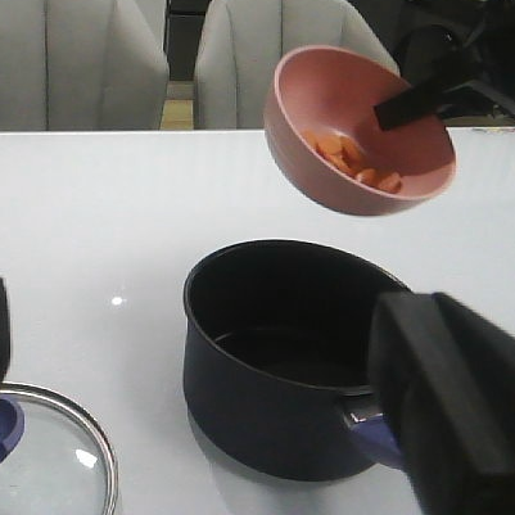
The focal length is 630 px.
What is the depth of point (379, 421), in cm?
35.0
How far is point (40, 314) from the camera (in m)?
0.543
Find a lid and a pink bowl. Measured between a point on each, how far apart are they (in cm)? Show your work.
Lid: pixel (59, 469), depth: about 40.3 cm
Pink bowl: pixel (328, 87), depth: about 46.1 cm
Gap across the image: about 31.0 cm
Depth gap = 46.1 - 40.3 = 5.8 cm
Total distance = sqrt(gap across the image^2 + depth gap^2) = sqrt(31.0^2 + 5.8^2) = 31.5 cm
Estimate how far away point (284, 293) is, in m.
0.523
